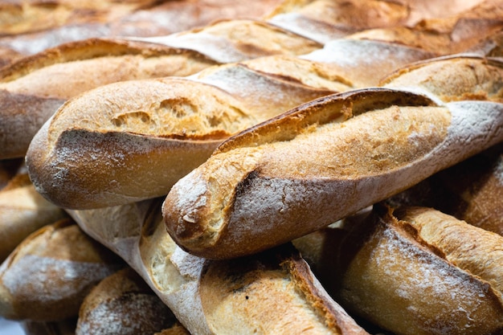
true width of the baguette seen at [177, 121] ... 6cm.
